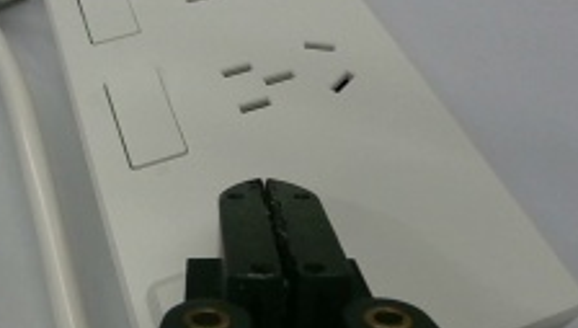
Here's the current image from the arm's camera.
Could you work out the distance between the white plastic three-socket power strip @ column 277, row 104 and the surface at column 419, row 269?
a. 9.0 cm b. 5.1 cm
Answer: b.
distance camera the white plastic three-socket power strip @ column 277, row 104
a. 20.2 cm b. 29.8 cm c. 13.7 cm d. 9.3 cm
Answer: c.
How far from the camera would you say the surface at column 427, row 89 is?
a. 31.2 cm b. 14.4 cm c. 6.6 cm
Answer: b.
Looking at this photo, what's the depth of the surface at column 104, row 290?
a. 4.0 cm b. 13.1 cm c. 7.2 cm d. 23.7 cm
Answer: b.
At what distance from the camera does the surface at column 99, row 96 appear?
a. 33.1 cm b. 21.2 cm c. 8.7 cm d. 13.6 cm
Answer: d.
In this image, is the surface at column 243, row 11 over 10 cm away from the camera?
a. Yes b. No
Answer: a.
